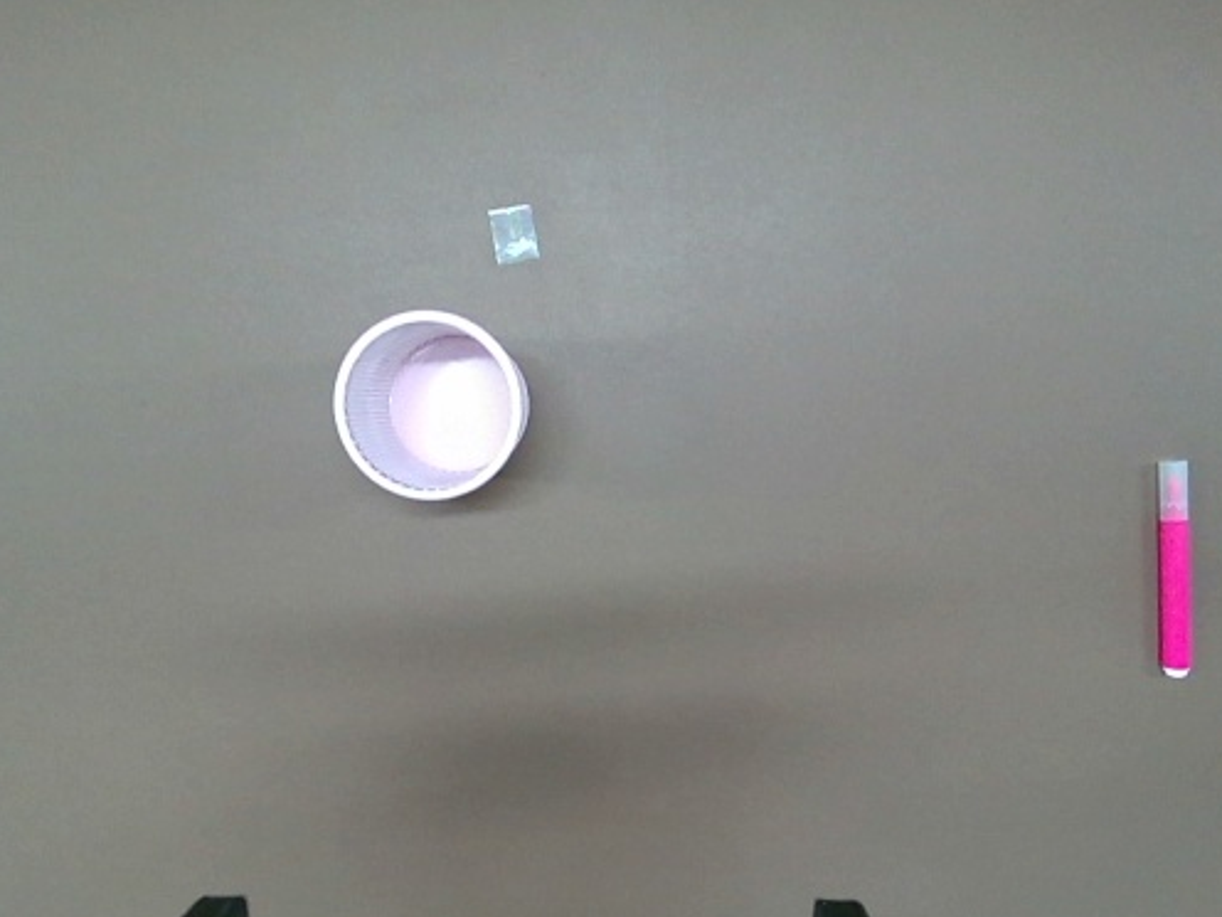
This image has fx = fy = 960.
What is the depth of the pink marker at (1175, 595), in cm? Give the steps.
Real size ~ 13.0 cm
Edge pixels: (1172, 461), (1177, 676)
Size in the image = sqrt((1177 - 1172)**2 + (676 - 461)**2) = 215 px
Depth = focal length * real size / size in the image = 960 * 13.0 / 215 = 58.0 cm
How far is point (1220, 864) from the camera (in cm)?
60.0
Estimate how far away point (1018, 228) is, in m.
0.54
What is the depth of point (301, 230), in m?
0.54
